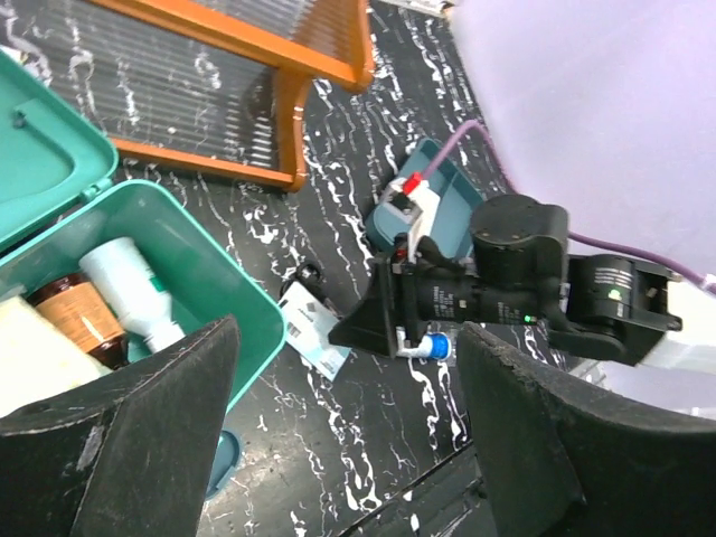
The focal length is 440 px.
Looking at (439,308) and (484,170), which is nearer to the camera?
(439,308)

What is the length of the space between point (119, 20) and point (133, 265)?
286 mm

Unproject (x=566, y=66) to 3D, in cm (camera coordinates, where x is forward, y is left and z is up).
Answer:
(75.0, -37.5, 35.5)

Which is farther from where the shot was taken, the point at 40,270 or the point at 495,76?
the point at 495,76

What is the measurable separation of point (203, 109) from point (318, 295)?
24.3 centimetres

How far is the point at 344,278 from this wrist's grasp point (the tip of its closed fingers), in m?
0.38

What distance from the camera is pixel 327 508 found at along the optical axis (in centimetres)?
43.4

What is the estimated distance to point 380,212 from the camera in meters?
0.59

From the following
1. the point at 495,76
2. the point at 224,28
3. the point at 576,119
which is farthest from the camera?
the point at 495,76

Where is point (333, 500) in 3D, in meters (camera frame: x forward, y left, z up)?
(0.440, 0.016, -0.231)

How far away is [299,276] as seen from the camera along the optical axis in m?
0.49

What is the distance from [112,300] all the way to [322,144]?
0.33 metres

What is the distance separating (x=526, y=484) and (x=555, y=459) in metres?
0.02

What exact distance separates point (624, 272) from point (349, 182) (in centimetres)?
34.4

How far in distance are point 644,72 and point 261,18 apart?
24.28 inches

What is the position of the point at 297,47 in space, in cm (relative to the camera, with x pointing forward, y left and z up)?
(36.9, 4.5, 19.0)

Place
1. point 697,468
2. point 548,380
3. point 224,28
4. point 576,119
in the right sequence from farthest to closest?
1. point 576,119
2. point 224,28
3. point 548,380
4. point 697,468

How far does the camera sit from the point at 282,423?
0.43 metres

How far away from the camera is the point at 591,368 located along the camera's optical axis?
793mm

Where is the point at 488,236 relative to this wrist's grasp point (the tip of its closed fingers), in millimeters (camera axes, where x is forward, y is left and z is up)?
(170, -103, 44)

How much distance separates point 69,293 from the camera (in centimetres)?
32.0

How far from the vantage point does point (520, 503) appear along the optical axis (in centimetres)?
9.2

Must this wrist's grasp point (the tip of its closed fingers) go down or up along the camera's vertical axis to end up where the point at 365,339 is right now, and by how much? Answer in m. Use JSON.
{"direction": "down", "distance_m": 0.048}

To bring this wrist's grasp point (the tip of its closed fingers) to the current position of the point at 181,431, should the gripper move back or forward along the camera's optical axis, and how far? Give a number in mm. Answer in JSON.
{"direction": "back", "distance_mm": 48}

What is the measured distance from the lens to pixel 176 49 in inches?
19.01

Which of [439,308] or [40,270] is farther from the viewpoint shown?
[439,308]

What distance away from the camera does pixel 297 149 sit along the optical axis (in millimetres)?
490
